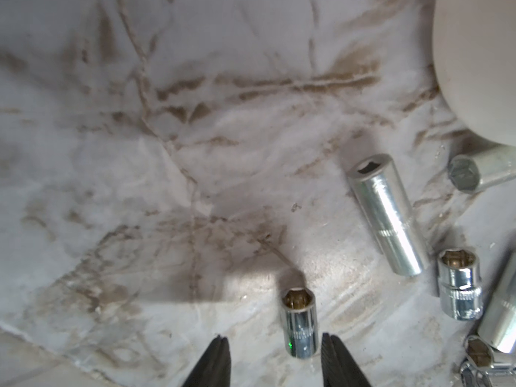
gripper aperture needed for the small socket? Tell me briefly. Around 1.5 cm across.
